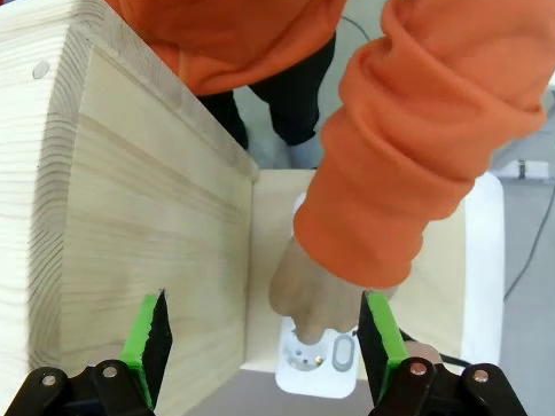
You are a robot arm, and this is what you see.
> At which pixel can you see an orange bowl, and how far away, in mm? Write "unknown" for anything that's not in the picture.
unknown
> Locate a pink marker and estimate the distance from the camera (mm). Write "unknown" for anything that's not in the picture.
unknown
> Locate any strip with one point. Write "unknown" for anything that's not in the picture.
x=319, y=363
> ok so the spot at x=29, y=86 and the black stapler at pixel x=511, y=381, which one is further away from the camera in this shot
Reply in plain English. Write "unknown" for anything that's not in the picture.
unknown
